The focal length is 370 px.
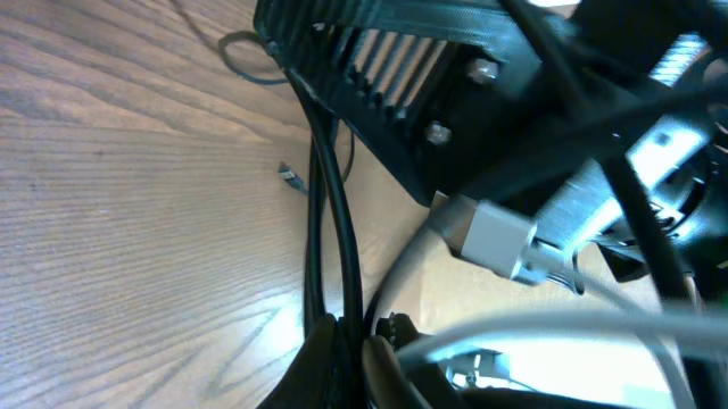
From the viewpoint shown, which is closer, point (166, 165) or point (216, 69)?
point (166, 165)

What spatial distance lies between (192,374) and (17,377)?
0.418 ft

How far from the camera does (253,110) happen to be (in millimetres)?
339

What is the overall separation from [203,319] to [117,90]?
191mm

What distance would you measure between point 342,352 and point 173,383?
289 millimetres

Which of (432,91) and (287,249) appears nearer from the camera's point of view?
(432,91)

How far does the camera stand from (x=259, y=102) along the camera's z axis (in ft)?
1.13

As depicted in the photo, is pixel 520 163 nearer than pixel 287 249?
Yes

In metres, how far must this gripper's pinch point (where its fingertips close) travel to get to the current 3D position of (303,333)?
0.40

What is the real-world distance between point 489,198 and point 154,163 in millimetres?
236

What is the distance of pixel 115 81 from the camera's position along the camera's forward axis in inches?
8.92

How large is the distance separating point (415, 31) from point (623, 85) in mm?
64

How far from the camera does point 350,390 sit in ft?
0.20

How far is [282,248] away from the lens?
0.41 m

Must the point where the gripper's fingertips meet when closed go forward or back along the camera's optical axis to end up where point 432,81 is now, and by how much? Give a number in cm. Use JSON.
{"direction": "forward", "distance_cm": 2.1}

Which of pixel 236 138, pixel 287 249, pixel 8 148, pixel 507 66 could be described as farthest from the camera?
pixel 287 249

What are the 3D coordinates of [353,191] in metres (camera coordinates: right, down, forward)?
(-0.020, -0.020, 0.547)

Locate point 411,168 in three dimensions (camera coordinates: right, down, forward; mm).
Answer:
(15, -12, 126)

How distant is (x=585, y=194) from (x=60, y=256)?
0.26 m

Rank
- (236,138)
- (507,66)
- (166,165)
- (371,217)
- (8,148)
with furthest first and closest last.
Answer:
(371,217) > (236,138) > (166,165) > (8,148) > (507,66)

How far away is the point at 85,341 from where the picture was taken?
0.23 m

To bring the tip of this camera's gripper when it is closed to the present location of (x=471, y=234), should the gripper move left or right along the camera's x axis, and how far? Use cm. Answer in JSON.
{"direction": "right", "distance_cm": 3.3}

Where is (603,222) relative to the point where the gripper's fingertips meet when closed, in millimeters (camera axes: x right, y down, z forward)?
(70, -29, 11)

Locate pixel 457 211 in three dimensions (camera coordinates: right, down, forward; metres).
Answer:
(0.029, 0.002, 0.118)

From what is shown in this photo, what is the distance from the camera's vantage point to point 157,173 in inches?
10.23

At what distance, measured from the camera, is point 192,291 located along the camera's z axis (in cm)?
30.0

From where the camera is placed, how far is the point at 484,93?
0.373 feet
